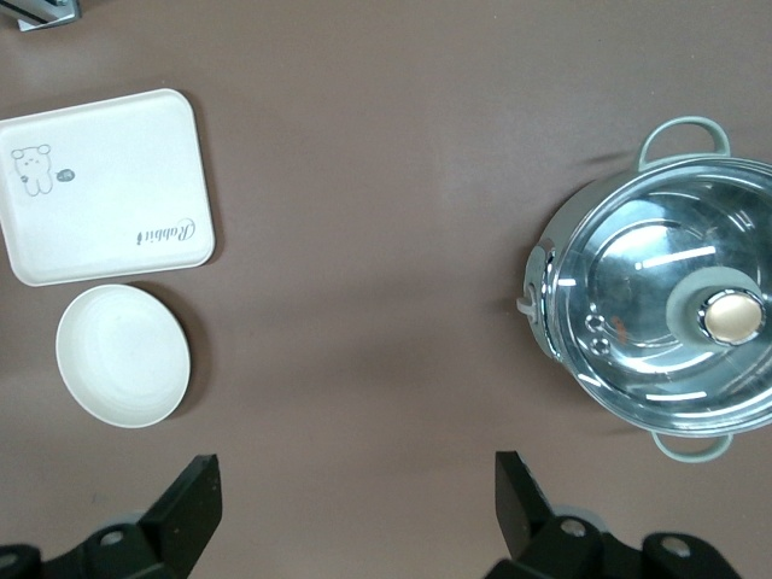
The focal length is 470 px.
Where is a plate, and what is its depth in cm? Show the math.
Location: (124, 355)
Endpoints: (71, 304), (175, 408)
Apparent size = √((175 − 71)² + (408 − 304)²) = 147 px
True size ≈ 20.0 cm
Depth = focal length × true size ÷ apparent size = 470 × 20.0 ÷ 147 = 63.9 cm
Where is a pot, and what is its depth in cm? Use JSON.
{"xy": [676, 314], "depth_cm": 37.0}
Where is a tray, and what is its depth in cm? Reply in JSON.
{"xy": [106, 183], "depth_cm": 60.3}
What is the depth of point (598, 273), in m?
0.493
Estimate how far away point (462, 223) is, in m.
0.545
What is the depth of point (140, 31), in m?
0.568
